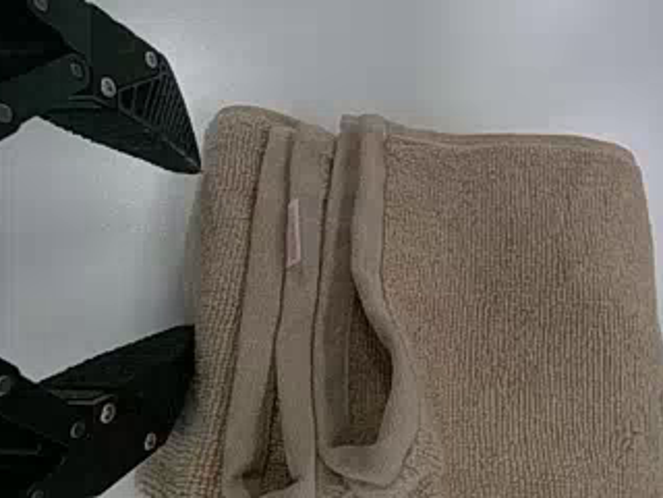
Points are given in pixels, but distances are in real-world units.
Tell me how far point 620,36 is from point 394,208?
28.5 cm

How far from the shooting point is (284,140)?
20.6 cm

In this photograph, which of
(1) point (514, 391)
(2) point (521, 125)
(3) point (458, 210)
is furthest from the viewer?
(2) point (521, 125)

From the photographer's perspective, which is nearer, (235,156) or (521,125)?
(235,156)

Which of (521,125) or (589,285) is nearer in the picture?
(589,285)

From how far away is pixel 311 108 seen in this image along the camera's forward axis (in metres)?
0.26

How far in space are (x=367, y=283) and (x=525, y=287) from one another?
68 millimetres

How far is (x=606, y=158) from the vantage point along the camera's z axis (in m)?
0.19

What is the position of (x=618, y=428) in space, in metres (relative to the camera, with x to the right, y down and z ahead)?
(0.111, 0.069, 0.165)

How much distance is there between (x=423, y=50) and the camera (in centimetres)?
29.2

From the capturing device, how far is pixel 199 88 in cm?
24.9

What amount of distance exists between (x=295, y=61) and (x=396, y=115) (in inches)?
2.69

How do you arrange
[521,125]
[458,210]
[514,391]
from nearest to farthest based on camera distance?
[514,391]
[458,210]
[521,125]

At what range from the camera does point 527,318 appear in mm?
182

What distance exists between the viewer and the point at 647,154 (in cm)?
29.5

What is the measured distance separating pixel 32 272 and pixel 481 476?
0.676ft

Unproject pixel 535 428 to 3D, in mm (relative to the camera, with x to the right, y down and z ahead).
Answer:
(80, 71, 171)

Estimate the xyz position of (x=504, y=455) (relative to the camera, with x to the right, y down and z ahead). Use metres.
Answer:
(0.067, 0.080, 0.170)

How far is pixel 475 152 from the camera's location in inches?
7.93

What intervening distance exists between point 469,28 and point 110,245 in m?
0.27

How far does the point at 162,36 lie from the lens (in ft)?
0.84

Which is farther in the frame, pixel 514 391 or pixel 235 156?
pixel 235 156

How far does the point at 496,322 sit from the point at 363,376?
6.0cm
